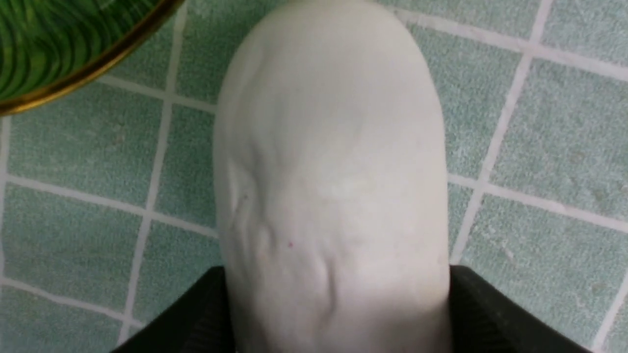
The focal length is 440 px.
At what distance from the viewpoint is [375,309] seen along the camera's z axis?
8.4cm

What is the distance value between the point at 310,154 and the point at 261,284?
0.091 ft

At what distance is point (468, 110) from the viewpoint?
12.6cm

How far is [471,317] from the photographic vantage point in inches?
3.78

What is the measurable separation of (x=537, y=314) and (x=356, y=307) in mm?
78

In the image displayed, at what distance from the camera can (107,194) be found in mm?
144

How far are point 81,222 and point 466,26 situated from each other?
0.437 ft

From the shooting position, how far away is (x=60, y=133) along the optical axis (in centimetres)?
14.0

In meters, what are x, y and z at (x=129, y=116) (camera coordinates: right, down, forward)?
(-0.060, -0.021, 0.137)

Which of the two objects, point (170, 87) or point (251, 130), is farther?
point (170, 87)

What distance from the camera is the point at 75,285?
152 millimetres

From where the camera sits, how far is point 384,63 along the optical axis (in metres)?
0.08

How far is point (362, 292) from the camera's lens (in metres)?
0.08

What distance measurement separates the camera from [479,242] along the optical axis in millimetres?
132

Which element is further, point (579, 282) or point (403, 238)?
point (579, 282)

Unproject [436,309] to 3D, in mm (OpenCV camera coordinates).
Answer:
(23, 25, 91)

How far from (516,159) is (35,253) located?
15.7 cm

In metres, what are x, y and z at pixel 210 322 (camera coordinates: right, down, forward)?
(-0.024, 0.029, 0.095)

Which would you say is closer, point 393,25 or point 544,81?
point 393,25

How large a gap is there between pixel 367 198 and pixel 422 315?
0.087 feet
